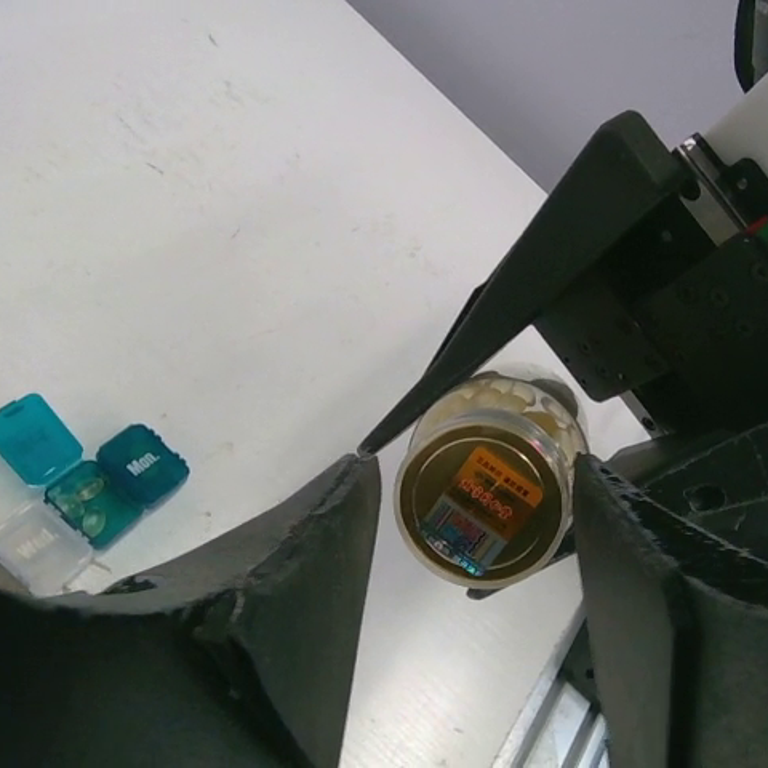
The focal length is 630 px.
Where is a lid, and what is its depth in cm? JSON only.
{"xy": [29, 436], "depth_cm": 28.9}
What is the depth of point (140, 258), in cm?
39.0
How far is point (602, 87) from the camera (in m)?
0.569
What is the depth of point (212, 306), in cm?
39.8
